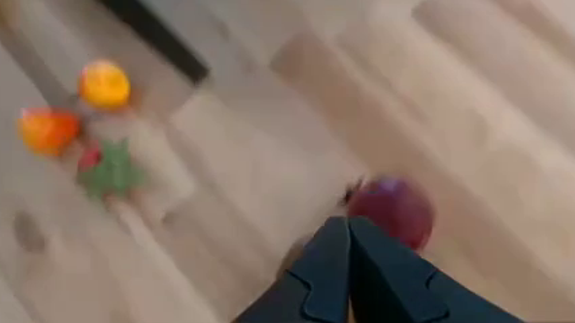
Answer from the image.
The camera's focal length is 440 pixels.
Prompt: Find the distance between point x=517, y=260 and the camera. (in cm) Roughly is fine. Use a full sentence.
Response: Seen from the camera, point x=517, y=260 lies at a depth of 25 cm.

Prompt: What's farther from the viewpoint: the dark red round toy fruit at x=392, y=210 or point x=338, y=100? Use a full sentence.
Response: In terms of distance to the camera, between the dark red round toy fruit at x=392, y=210 and point x=338, y=100 the larger belongs to point x=338, y=100.

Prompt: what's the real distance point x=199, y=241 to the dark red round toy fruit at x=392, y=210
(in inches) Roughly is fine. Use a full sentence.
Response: Point x=199, y=241 and the dark red round toy fruit at x=392, y=210 are 5 in apart.

